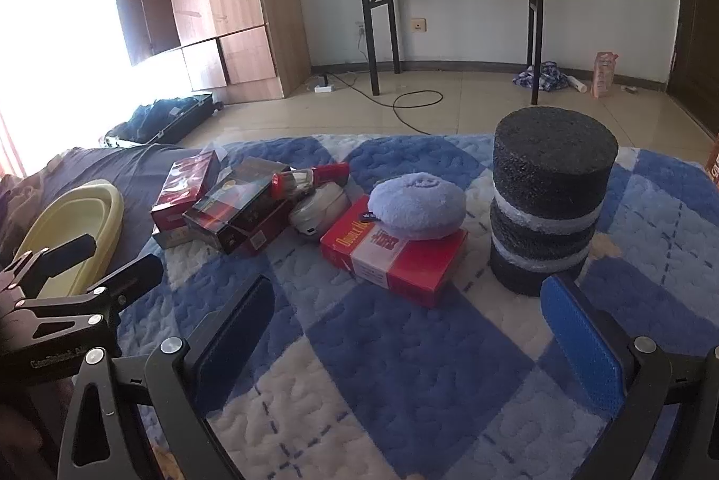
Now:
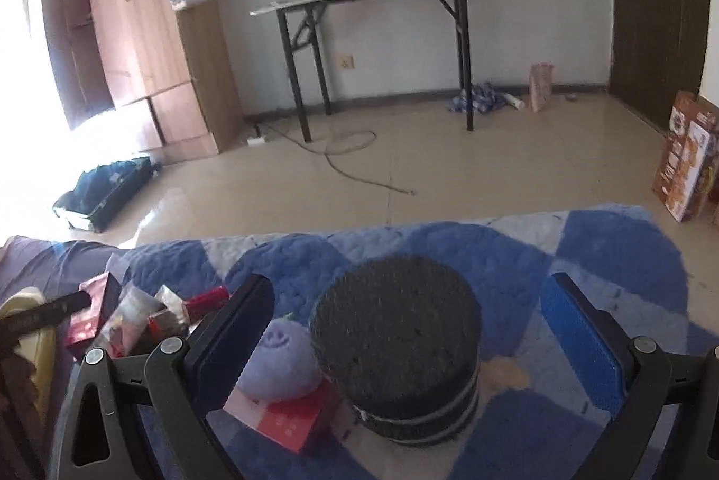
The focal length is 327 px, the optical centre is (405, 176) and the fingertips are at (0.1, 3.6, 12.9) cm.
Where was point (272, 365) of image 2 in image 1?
[426, 199]
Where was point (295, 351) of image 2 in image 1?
[446, 190]
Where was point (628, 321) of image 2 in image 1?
[689, 226]
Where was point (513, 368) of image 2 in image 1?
[607, 241]
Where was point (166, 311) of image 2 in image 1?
[290, 173]
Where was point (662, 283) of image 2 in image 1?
[713, 208]
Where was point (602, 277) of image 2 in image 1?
[668, 192]
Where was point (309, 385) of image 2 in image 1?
[457, 221]
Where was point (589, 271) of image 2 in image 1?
[659, 186]
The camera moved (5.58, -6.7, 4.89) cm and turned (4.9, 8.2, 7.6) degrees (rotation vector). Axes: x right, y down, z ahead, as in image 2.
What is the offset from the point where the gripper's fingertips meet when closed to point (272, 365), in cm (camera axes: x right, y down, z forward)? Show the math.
Same point in image 1: (426, 199)
Lens distortion: too large to triangulate
Depth ≈ 13.7 cm
Right of the camera ≈ -6.9 cm
Down from the camera ≈ 9.7 cm
Offset = (right, down, depth) - fingertips = (-6.9, 9.7, 13.7) - (0.1, 3.6, 12.9) = (-7.0, 6.1, 0.8) cm
Between the fingers? no
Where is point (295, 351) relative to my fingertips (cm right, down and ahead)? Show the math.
Same point in image 1: (446, 190)
Lens distortion: too large to triangulate
Depth ≈ 14.5 cm
Right of the camera ≈ -5.7 cm
Down from the camera ≈ 9.0 cm
Offset = (right, down, depth) - fingertips = (-5.7, 9.0, 14.5) - (0.1, 3.6, 12.9) = (-5.8, 5.4, 1.6) cm
Between the fingers? no
